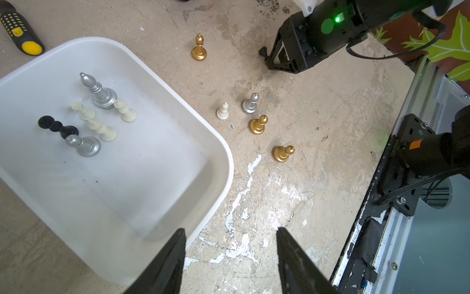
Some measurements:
Which way, right or left, is the correct direction to pan the camera to centre the white storage box at (132, 193)?

Left

If only the right half of the picture were kept, would the silver pawn at (84, 146) be cropped out?

Yes

Should the camera pan right to bring the silver pawn at (84, 146) to the centre of the shot?

No

Does the silver bishop at (100, 91) fall inside the right half of the frame?

No

Which way should the white storage box at (132, 193) slide to reach the farther side edge of the photo, left or right?

Right

Relative to the silver bishop at (100, 91), is a leftward gripper move in the camera view a move away from or toward it?

Toward

